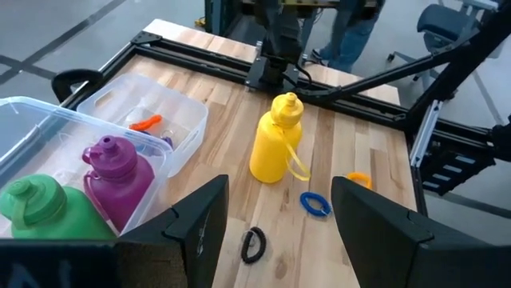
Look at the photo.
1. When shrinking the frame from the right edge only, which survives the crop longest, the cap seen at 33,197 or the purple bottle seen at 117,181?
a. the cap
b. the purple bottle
a.
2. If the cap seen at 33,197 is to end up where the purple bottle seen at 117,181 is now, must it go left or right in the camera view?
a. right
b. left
a.
